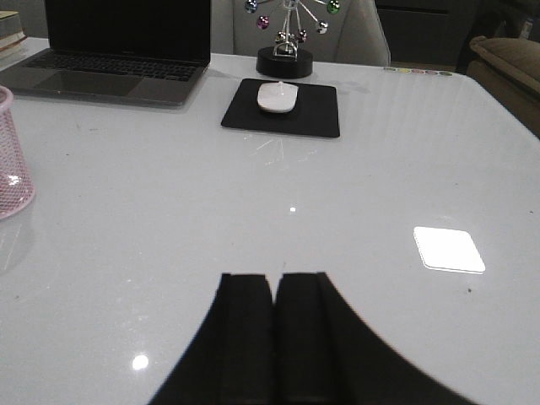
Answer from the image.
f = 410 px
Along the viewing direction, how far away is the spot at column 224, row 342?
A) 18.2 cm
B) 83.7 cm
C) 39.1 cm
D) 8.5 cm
D) 8.5 cm
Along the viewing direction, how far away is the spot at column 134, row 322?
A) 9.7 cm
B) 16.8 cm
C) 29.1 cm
C) 29.1 cm
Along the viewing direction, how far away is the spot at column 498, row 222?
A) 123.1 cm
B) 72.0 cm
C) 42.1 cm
C) 42.1 cm
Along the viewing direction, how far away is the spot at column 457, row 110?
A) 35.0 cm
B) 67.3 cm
B) 67.3 cm
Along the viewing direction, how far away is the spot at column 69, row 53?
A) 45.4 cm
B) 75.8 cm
B) 75.8 cm
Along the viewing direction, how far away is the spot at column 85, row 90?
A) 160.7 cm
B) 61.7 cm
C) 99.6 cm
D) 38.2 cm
B) 61.7 cm
